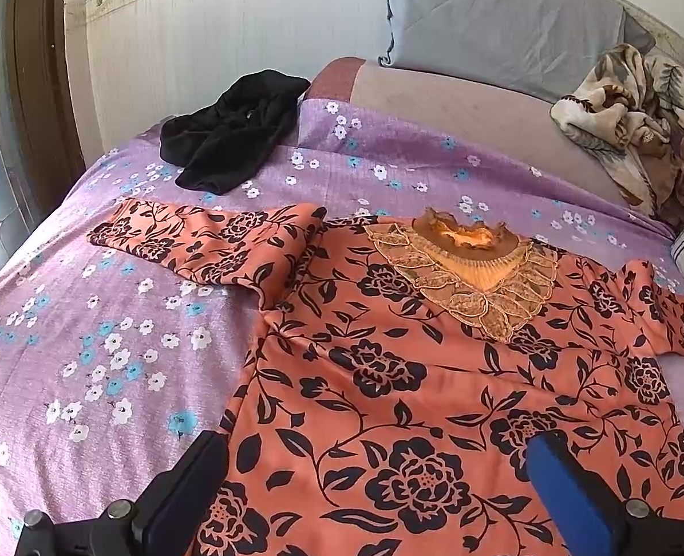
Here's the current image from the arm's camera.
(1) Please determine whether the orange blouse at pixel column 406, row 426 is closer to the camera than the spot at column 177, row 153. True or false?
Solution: true
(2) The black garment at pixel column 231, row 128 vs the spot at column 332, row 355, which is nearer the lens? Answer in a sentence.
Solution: I'd say the spot at column 332, row 355.
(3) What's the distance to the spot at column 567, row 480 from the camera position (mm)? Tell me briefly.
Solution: Roughly 67 millimetres.
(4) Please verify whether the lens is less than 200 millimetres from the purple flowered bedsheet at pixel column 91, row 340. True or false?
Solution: false
